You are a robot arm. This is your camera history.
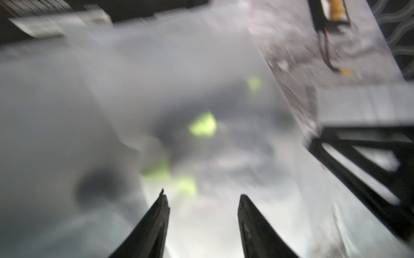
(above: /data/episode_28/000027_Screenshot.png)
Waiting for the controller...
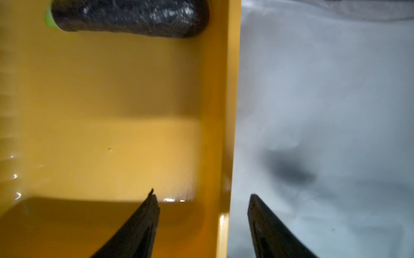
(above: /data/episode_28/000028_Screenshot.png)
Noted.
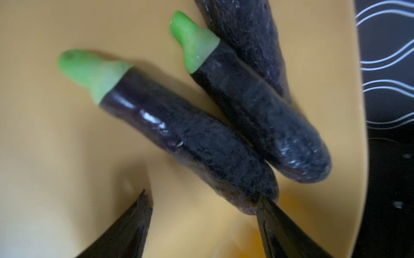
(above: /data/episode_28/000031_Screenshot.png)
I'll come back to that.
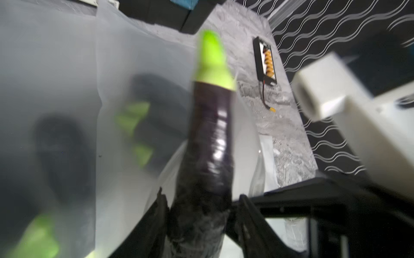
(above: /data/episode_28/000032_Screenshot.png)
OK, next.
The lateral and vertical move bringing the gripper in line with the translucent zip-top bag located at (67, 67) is 16.9 centimetres to the left and 6.4 centimetres up.
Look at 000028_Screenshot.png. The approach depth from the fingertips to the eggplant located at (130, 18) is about 8.1 centimetres.
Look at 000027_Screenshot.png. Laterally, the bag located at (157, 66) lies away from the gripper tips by 6.3 centimetres to the left.
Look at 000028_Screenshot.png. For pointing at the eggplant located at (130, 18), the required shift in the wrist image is up.
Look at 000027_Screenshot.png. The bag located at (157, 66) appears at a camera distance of 19.6 centimetres.
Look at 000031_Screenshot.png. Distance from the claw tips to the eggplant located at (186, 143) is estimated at 4.5 centimetres.
